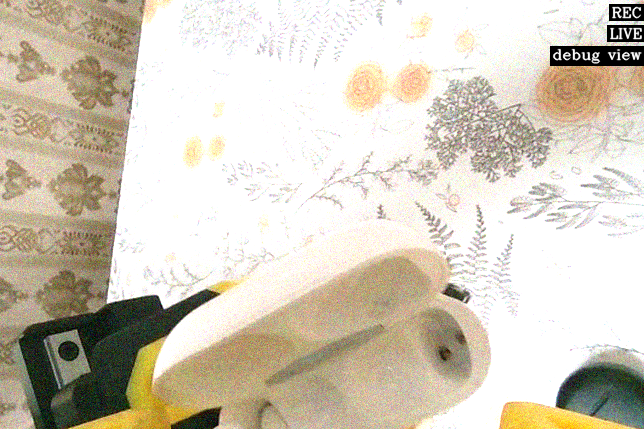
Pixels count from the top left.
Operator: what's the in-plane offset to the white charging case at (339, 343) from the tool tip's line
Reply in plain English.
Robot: I'd say 1 millimeter to the right and 16 millimeters up.
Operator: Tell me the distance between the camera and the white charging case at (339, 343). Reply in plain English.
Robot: Depth: 91 millimeters.
